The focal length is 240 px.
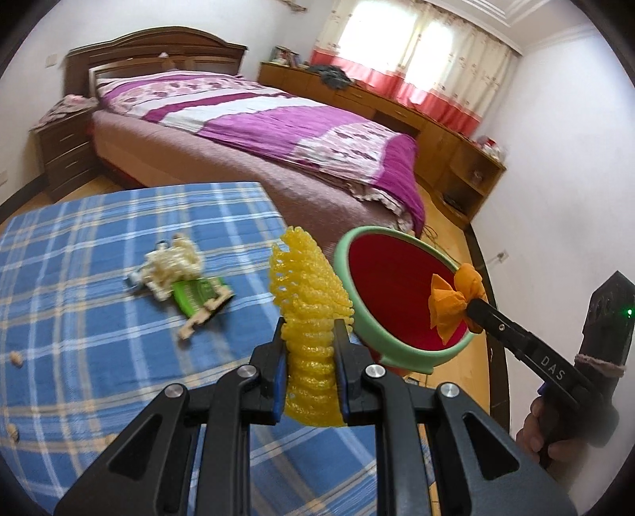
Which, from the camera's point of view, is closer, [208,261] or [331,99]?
[208,261]

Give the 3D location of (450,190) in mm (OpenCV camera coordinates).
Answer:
(1497, -795, 2317)

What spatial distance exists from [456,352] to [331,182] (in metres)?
0.622

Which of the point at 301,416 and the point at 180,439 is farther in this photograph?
the point at 301,416

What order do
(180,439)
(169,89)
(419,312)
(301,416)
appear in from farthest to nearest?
(169,89)
(419,312)
(301,416)
(180,439)

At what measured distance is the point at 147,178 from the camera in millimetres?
920

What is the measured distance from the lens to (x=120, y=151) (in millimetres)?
890

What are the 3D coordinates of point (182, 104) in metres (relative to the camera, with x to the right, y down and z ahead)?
(-0.742, -0.888, 1.005)

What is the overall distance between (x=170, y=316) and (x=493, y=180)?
2557 millimetres

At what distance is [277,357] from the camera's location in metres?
0.087

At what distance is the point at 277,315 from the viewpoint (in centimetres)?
26.4

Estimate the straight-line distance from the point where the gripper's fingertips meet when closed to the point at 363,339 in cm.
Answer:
16.2

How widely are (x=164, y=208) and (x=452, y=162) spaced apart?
8.805 feet

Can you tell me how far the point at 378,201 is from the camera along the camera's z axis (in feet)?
2.352

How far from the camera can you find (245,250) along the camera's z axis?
32.1 cm

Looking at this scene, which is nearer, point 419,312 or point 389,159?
point 419,312

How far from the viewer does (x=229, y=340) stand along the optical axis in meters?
0.225

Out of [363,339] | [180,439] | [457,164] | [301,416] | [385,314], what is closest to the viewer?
[180,439]

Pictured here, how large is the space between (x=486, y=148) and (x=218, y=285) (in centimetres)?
260.4

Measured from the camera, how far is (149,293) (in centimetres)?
22.5

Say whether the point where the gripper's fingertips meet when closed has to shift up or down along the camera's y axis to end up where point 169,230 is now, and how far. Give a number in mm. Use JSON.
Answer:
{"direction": "up", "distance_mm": 80}

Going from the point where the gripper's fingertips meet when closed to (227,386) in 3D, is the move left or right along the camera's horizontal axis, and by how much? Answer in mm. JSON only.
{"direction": "left", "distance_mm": 28}

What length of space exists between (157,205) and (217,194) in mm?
108

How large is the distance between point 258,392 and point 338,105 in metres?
3.197

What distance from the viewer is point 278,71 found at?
250.4 cm

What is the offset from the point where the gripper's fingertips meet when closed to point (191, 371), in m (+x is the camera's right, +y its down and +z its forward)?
(-0.114, 0.066, 0.058)

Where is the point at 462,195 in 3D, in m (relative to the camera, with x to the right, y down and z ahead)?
(1.597, -0.730, 2.218)
